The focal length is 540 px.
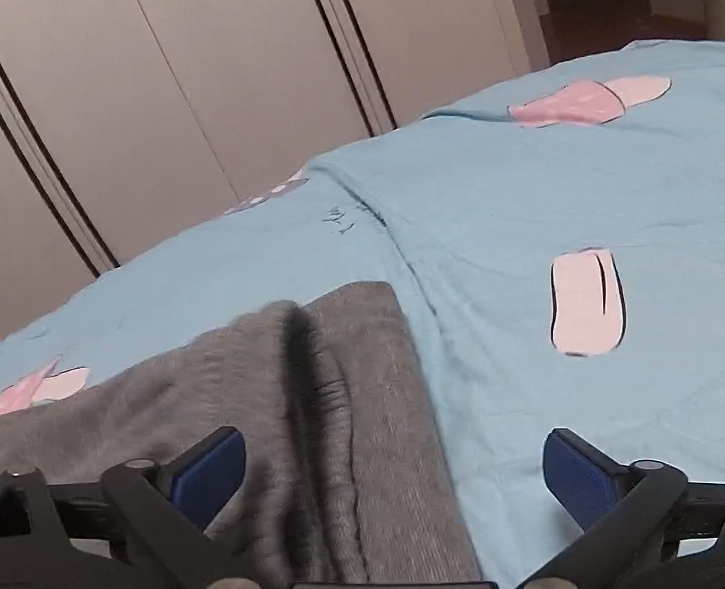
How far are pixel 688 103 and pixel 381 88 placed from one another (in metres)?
1.07

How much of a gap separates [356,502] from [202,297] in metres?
0.29

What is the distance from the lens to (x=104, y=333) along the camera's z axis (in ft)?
1.55

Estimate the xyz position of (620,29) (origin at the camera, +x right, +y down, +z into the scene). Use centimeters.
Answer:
(130.0, -138.3, 228.3)

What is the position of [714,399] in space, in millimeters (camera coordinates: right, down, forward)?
(155, 45, 197)

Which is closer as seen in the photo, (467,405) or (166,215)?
(467,405)

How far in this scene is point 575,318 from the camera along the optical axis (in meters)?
0.27

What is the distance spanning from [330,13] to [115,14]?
542 mm

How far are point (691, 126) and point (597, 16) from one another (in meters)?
2.77

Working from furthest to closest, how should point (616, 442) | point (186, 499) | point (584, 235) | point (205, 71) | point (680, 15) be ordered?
point (680, 15) > point (205, 71) > point (584, 235) > point (616, 442) > point (186, 499)

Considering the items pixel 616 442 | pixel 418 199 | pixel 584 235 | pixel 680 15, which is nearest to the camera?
pixel 616 442

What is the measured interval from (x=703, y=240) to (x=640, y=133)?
0.489ft

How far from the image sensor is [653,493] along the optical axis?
0.08 metres

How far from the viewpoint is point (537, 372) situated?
0.26 meters

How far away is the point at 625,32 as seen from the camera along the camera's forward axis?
87.62 inches

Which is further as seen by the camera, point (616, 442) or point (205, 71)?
point (205, 71)

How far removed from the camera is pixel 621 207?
323 millimetres

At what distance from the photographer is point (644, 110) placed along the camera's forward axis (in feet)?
1.31

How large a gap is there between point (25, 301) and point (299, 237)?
4.471ft

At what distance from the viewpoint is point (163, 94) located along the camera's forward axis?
1.23 meters

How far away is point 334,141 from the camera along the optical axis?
138.2 cm

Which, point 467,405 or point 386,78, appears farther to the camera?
point 386,78

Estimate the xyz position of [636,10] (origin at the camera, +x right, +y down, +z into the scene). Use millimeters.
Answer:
(1347, -1448, 2165)
